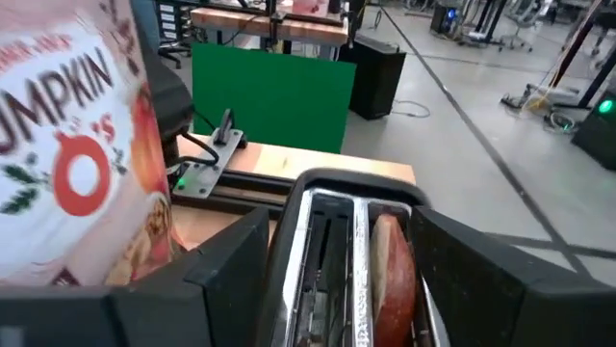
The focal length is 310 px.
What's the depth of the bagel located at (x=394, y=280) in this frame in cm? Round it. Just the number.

19

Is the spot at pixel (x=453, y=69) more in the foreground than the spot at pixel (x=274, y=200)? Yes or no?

no

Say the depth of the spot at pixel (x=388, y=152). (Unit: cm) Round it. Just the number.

225

